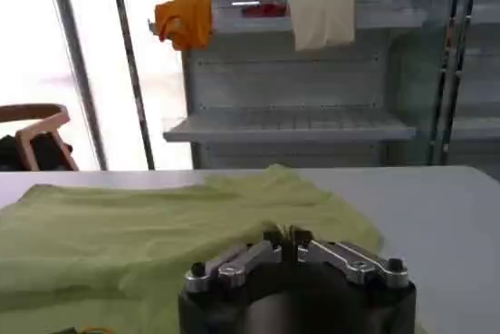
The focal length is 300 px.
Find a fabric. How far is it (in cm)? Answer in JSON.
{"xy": [182, 15], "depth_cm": 94.5}
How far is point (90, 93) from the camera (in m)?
1.696
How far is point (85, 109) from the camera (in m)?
1.715
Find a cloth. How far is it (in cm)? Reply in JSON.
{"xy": [323, 17], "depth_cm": 93.8}
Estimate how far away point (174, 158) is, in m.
1.778
